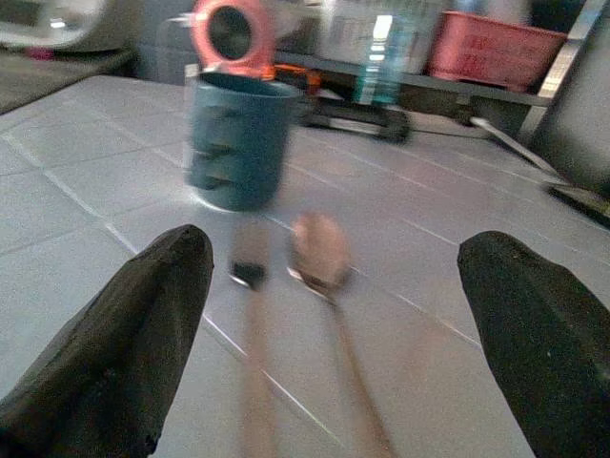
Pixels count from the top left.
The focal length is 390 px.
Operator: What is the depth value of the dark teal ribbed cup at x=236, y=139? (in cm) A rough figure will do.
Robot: 26 centimetres.
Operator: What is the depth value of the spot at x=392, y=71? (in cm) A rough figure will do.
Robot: 68 centimetres.
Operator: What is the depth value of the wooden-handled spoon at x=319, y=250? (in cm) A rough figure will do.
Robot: 24 centimetres.
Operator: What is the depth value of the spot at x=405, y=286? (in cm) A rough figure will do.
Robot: 25 centimetres.
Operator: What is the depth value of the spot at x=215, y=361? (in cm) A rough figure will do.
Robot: 17 centimetres.
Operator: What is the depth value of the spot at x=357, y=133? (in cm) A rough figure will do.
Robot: 58 centimetres.
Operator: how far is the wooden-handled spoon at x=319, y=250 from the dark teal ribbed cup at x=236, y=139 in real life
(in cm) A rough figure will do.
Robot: 9 centimetres.
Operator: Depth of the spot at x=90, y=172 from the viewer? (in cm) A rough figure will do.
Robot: 32 centimetres.
